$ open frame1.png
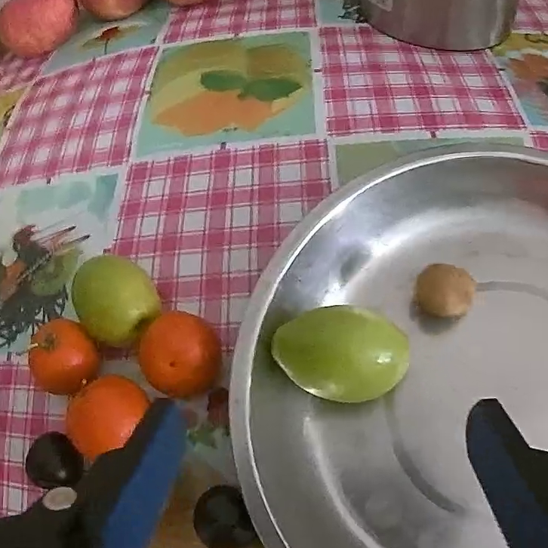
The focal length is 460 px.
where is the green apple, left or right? left
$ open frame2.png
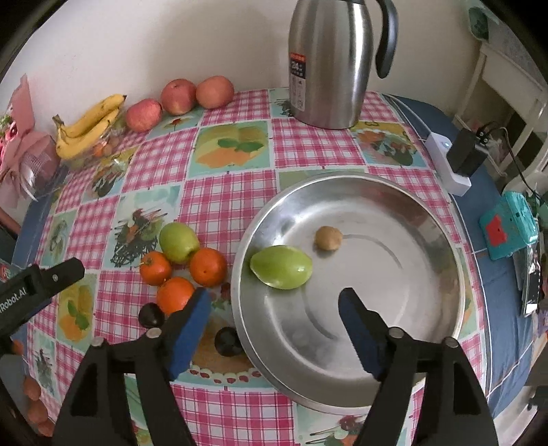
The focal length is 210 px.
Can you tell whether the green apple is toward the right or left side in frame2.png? left
